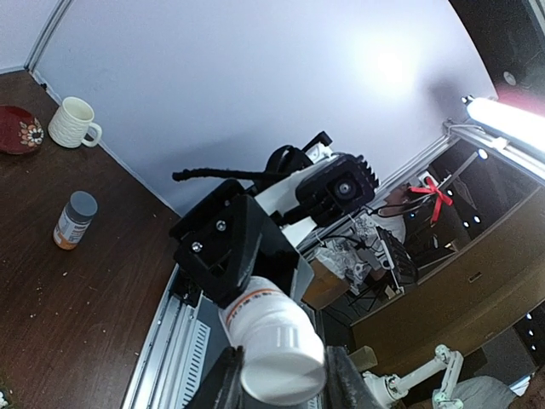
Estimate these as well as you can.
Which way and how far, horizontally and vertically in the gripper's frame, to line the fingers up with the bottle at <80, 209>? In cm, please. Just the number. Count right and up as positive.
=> (-31.9, -6.4)
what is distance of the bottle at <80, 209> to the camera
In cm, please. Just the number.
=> 37.8
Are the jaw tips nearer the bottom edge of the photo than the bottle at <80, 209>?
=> yes
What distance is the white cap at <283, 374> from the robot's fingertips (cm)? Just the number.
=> 1.5
